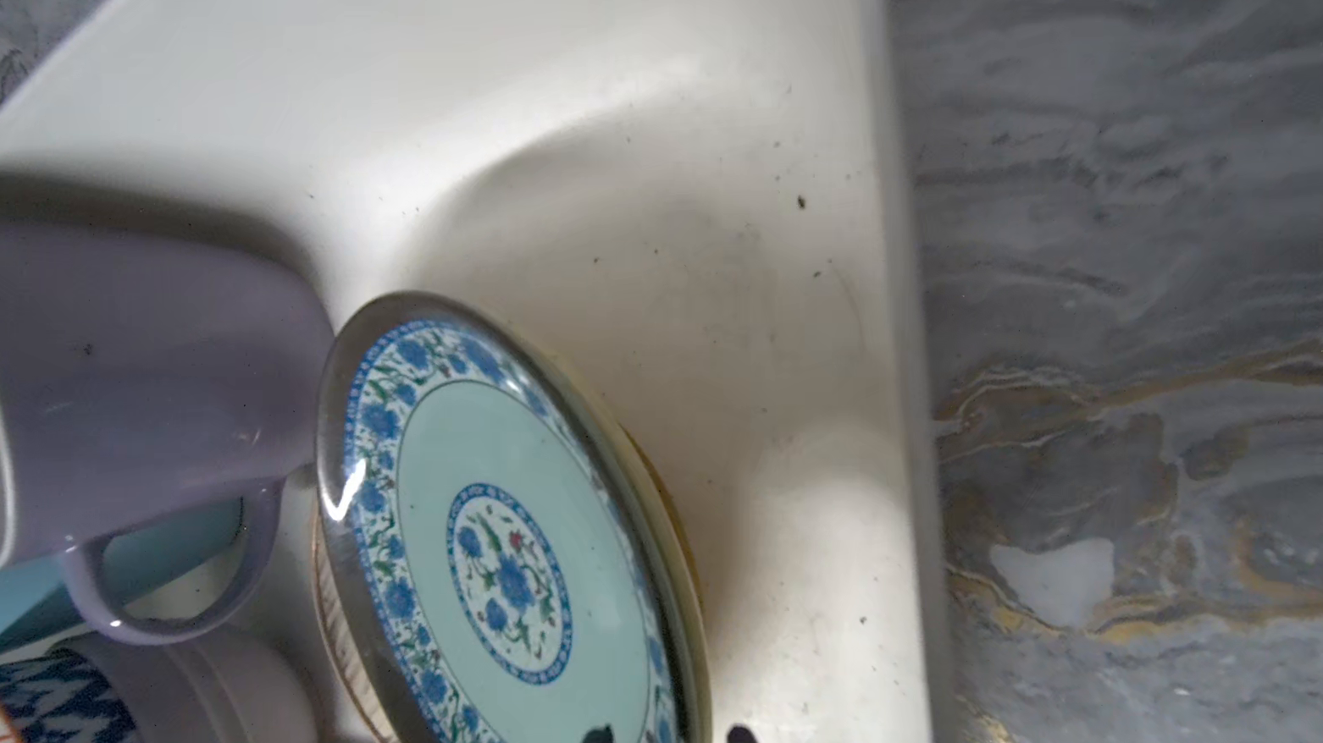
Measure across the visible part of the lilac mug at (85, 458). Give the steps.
Actual size ≈ 9.6 cm
Opposite edges: (70, 594), (112, 231)
Size in the image = √((112 - 70)² + (594 - 231)²) = 365 px
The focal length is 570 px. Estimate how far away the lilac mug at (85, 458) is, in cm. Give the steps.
Distance = focal length · actual size / size in the image = 570 · 9.6 / 365 = 15.0 cm
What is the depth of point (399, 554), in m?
0.167
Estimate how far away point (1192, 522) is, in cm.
10.6
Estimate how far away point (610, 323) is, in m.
0.152
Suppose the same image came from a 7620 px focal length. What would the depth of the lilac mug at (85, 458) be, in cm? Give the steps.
Distance = focal length · actual size / size in the image = 7620 · 9.6 / 365 = 200.4 cm
